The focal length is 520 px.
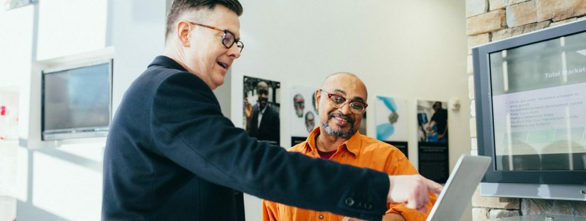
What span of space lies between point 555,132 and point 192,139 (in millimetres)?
1890

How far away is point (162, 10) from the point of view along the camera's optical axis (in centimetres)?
373

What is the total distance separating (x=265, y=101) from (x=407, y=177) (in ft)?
10.2

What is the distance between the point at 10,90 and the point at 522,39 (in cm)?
481

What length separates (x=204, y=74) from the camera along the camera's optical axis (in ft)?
4.91

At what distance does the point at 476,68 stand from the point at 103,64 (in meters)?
2.84

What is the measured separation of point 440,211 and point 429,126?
4.61 meters

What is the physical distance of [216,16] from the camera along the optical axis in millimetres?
1506

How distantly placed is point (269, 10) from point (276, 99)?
2.50ft

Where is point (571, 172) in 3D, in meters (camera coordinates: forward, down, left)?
(2.28, 0.27, -1.23)

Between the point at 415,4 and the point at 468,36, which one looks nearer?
the point at 468,36

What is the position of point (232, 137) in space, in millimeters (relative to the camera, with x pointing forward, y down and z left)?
(1129, 58, 133)

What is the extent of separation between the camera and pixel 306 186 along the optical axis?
110 cm

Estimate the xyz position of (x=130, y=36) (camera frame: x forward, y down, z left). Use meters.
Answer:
(3.88, -0.56, 1.22)

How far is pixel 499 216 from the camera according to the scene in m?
2.67

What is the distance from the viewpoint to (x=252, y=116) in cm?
411

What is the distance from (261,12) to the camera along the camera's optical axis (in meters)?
4.28

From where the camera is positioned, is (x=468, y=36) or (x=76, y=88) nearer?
(x=468, y=36)

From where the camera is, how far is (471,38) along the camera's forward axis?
9.39ft

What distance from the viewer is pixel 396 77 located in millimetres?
5414

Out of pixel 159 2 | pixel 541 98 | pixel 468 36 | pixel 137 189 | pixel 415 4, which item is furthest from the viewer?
pixel 415 4

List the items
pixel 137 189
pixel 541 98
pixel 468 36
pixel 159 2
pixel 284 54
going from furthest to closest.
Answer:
1. pixel 284 54
2. pixel 159 2
3. pixel 468 36
4. pixel 541 98
5. pixel 137 189

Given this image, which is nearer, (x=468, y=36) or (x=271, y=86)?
(x=468, y=36)
